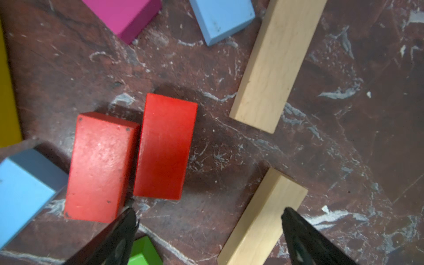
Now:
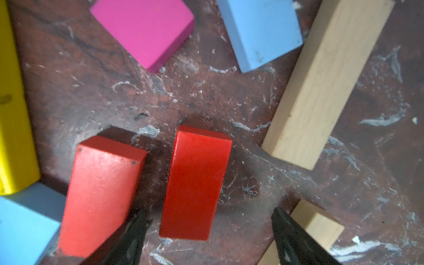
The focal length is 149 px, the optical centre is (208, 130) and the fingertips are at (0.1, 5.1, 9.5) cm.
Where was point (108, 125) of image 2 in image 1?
[87, 92]
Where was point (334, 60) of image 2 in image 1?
[284, 32]
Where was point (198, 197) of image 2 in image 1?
[169, 156]
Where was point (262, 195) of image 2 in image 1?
[233, 163]
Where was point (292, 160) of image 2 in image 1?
[254, 123]
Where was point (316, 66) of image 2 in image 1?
[269, 37]
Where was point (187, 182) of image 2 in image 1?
[158, 142]
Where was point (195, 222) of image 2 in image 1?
[167, 181]
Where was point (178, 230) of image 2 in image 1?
[151, 188]
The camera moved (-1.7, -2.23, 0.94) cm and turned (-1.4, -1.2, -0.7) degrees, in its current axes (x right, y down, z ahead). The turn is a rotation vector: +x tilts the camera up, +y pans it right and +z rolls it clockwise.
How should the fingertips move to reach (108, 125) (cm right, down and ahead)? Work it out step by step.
Same point in image 1: (87, 92)
Lens distortion: small
With the camera's turn undone = (87, 92) rotated by (1.4, 1.2, 0.7) degrees = (92, 87)
Shift in y = 87 - 125 = -38 px
Pixels from centre = 87 - 130 = -43 px
Depth = (focal length · move down - pixels from centre · move ahead) / shift = (149 · (-2.23) - (-43) · 0.94) / (-38) = (-332.27 - (-40.42)) / (-38) = -291.85 / (-38) = 7.7 cm
Right of the camera = (x - centre x) · depth / focal length = (108 - 208) · 7.7 / 149 = -5.2 cm
Down from the camera = (y - centre y) · depth / focal length = (125 - 130) · 7.7 / 149 = -0.3 cm
Offset = (right, down, depth) - fingertips = (-5.2, -0.3, 7.7) - (0.1, 5.1, 9.5) = (-5.3, -5.4, -1.8) cm
Would the fingertips close on that exact spot? no
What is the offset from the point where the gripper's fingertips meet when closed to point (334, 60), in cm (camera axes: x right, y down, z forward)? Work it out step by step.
Same point in image 1: (284, 32)
Lens distortion: small
With the camera's turn undone = (284, 32) rotated by (1.4, 1.2, 0.7) degrees = (291, 27)
Shift in x = 291 - 334 = -43 px
Pixels from centre = 291 - 208 = 83 px
Depth = (focal length · move right - pixels from centre · move ahead) / shift = (149 · (-1.7) - 83 · 0.94) / (-43) = (-253.3 - 78.02) / (-43) = -331.32 / (-43) = 7.7 cm
Right of the camera ≈ 6.5 cm
Down from the camera ≈ -3.3 cm
Offset = (right, down, depth) - fingertips = (6.5, -3.3, 7.7) - (0.1, 5.1, 9.5) = (6.4, -8.4, -1.8) cm
Would the fingertips close on that exact spot? no
